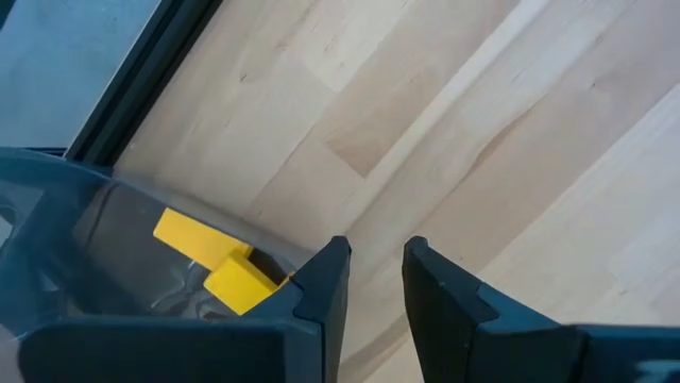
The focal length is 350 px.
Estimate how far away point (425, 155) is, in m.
0.214
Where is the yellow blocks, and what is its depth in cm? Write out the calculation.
Position in the image: (213, 261)
Edge pixels: (192, 260), (208, 226)
Size in pixels = sqrt((208 - 192)**2 + (260 - 226)**2) = 38 px
Real size ~ 2.5 cm
Depth = focal length * real size / size in pixels = 350 * 2.5 / 38 = 23.0 cm
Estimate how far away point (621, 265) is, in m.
0.199
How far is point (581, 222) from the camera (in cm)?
20.1
